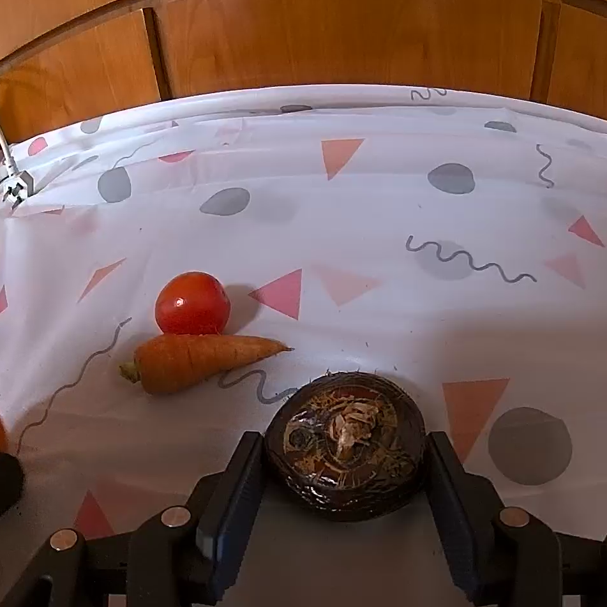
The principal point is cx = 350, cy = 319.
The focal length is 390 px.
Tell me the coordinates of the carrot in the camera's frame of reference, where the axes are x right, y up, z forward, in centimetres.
[-5.0, -0.9, 13.2]
